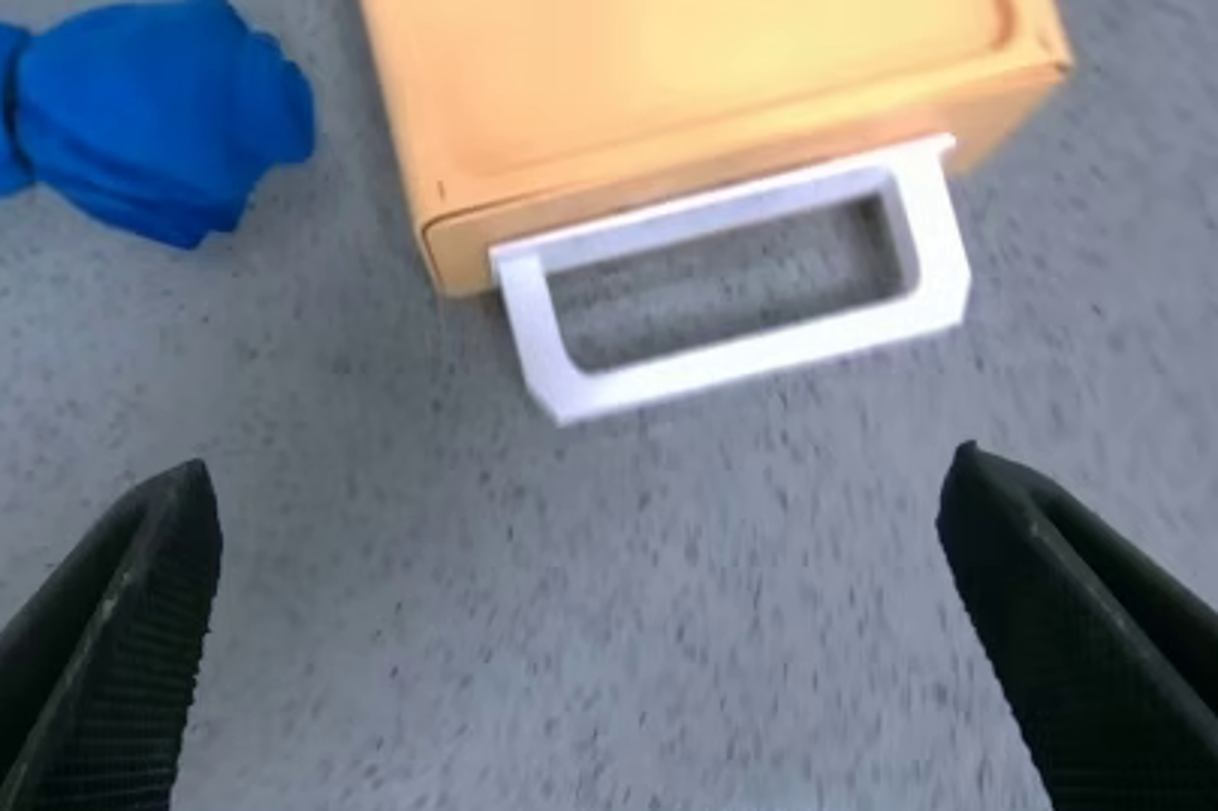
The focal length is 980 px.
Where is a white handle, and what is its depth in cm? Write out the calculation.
Location: (899, 170)
Opposite edges: (517, 338), (958, 228)
Size in the image = √((958 − 517)² + (338 − 228)²) = 455 px
Real size ≈ 14.6 cm
Distance = focal length × real size / size in the image = 980 × 14.6 / 455 = 31.4 cm
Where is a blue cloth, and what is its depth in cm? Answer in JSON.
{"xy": [143, 107], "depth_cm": 32.5}
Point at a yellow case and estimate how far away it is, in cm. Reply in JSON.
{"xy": [592, 104], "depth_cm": 28.7}
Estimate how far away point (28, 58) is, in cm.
32.5
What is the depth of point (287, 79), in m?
0.33
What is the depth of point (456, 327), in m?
0.36
